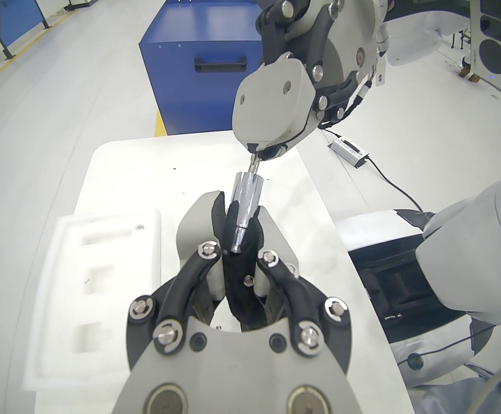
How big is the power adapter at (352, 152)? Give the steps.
Real size ≈ 28.9 cm
Endpoints: (334, 139), (365, 162)
Size in pixels = √((365 − 334)² + (162 − 139)²) = 39 px
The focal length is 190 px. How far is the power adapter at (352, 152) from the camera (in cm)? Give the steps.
Depth = focal length × real size / size in pixels = 190 × 28.9 / 39 = 140.8 cm
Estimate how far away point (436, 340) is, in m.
0.493
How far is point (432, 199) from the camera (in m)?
1.305
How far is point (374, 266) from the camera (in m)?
0.707
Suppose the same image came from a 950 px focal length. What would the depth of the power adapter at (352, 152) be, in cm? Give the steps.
Depth = focal length × real size / size in pixels = 950 × 28.9 / 39 = 704.0 cm
